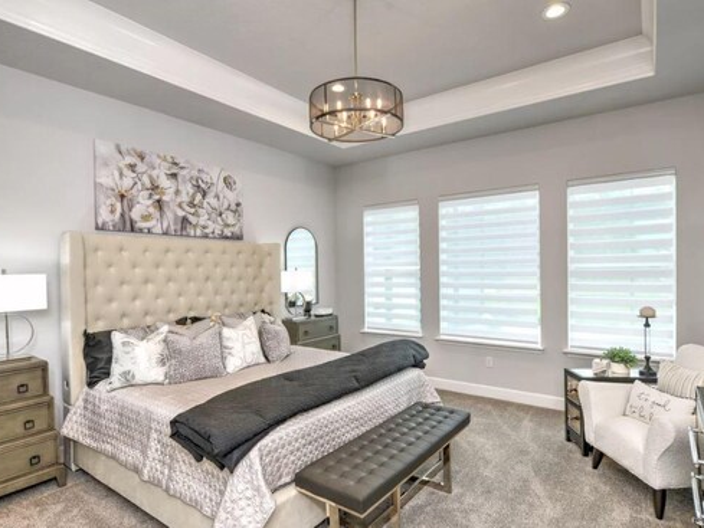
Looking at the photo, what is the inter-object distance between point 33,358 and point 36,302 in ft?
1.39

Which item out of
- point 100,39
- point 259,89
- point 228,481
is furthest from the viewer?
point 259,89

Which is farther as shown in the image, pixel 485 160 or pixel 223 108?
pixel 485 160

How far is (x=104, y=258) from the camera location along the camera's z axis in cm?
322

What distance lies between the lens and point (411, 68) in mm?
3644

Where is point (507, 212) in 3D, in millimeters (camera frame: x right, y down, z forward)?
(1700, -566, 4520)

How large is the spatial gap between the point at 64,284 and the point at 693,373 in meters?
4.33

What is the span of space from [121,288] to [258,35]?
2.25m

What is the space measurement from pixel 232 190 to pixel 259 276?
38.3 inches

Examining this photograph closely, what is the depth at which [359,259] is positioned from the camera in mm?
5638

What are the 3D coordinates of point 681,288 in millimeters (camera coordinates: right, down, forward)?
(2870, 214, 3611)

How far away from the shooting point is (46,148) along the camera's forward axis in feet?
10.1

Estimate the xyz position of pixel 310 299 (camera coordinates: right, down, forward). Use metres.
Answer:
(-0.54, 0.46, 5.25)

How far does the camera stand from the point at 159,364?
9.47 feet

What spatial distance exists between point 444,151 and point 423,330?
2.17 metres

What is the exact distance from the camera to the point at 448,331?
494 centimetres

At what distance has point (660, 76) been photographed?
321 cm

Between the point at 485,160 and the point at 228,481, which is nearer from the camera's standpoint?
the point at 228,481

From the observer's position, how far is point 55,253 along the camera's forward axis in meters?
3.13

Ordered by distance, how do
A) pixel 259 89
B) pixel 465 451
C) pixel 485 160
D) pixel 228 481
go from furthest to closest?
pixel 485 160 > pixel 259 89 > pixel 465 451 > pixel 228 481

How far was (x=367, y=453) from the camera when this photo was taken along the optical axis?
7.22 ft

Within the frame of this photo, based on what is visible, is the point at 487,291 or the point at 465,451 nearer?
the point at 465,451

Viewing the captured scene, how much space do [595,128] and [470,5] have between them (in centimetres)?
202
